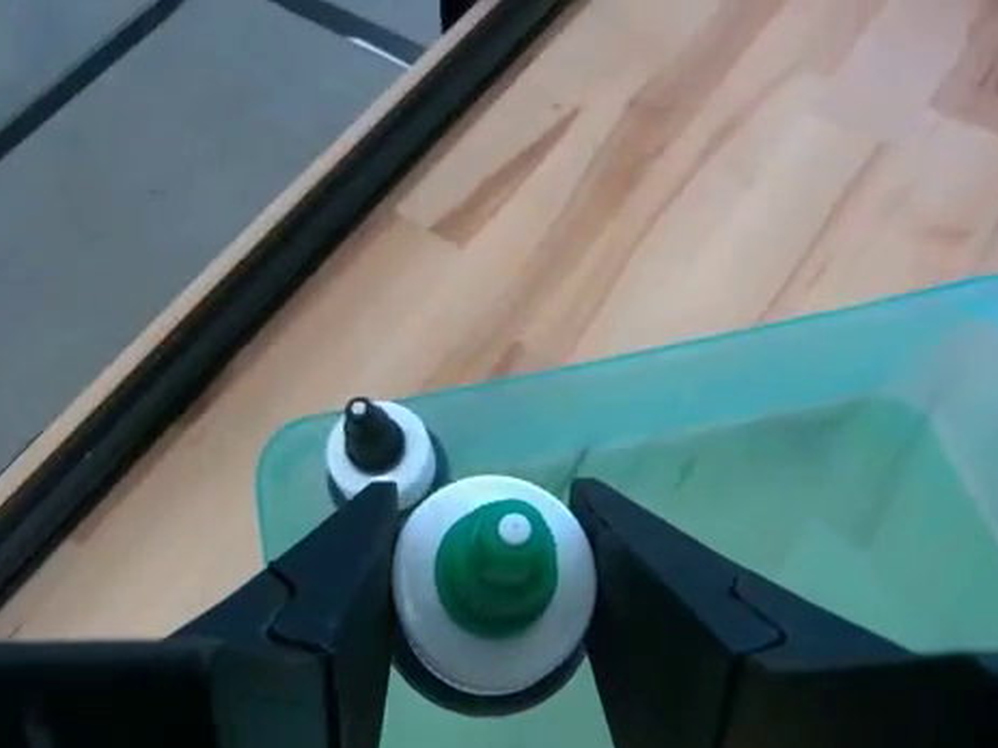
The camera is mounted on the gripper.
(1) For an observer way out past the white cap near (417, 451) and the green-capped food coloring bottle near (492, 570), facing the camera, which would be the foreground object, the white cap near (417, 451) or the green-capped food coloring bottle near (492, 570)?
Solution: the white cap
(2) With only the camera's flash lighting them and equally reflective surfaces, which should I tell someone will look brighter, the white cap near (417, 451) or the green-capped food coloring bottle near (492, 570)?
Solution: the green-capped food coloring bottle
